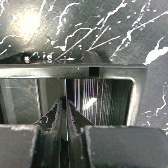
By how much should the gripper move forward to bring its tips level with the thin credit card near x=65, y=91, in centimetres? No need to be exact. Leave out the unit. 3
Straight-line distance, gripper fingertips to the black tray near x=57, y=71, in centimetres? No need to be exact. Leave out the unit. 6
